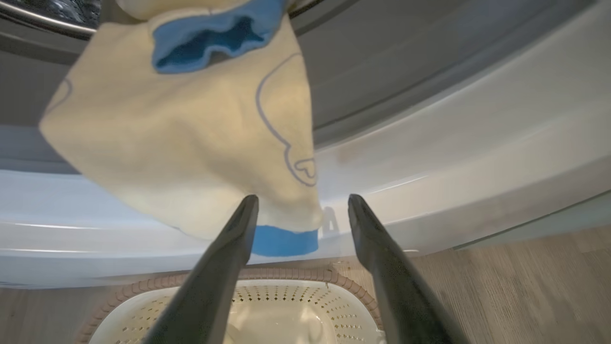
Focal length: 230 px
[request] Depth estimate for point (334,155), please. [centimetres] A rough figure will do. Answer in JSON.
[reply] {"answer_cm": 11}
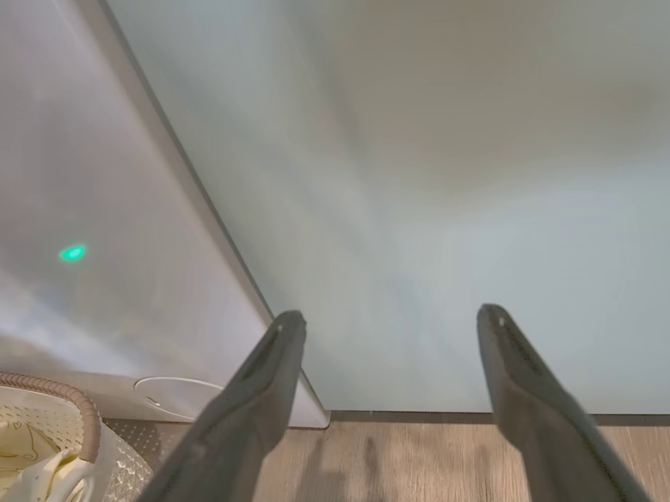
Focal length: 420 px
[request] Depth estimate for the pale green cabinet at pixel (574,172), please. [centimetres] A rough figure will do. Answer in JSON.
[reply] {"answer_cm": 15}
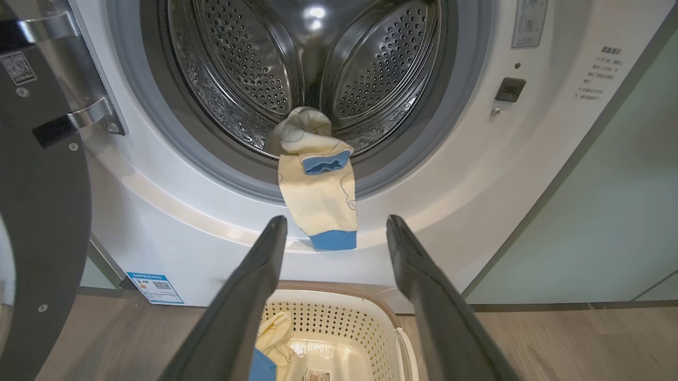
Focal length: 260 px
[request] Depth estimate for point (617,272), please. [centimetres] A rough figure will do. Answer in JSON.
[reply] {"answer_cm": 44}
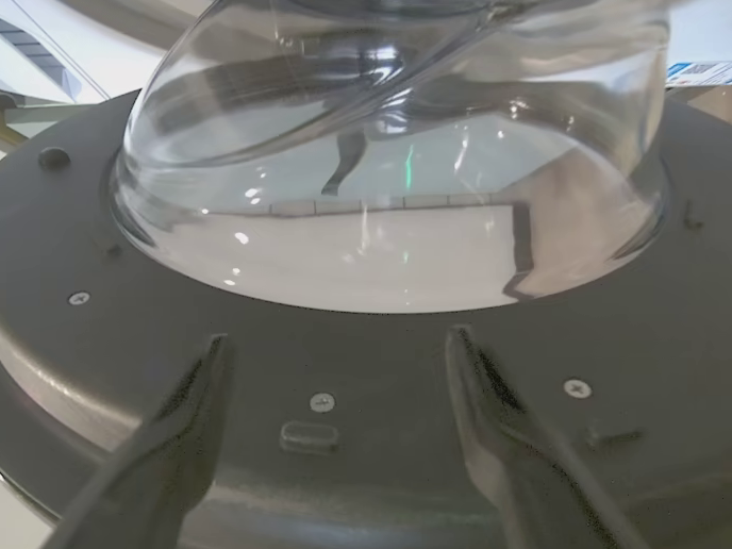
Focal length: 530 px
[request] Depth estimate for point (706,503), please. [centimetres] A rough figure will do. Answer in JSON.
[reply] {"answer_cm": 13}
